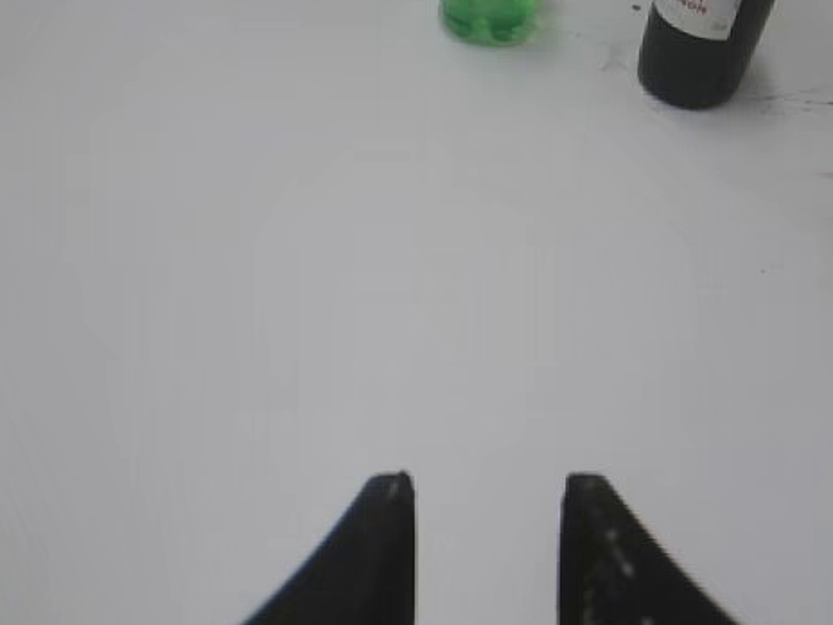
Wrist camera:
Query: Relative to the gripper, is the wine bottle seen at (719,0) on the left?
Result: No
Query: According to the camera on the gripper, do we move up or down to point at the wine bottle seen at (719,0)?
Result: Up
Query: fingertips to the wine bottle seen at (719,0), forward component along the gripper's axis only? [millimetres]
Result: Approximately 354mm
